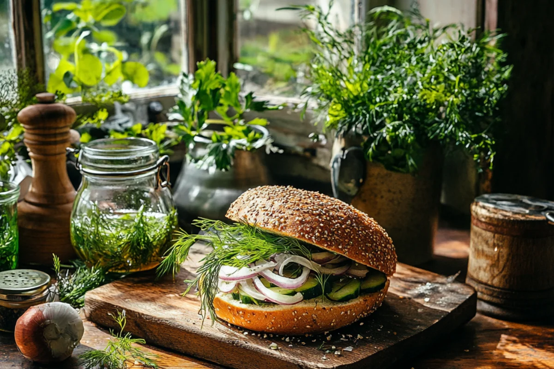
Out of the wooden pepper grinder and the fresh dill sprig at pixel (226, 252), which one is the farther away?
I'd go with the wooden pepper grinder.
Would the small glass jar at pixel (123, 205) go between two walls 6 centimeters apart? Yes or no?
no
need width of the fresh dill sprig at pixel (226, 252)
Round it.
It's about 7 centimeters across.
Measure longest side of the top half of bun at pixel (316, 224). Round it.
It comes to about 12 centimeters.
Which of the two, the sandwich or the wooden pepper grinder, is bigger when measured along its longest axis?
The sandwich, I'd say.
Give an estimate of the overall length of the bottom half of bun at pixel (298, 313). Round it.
Around 11 centimeters, longest side.
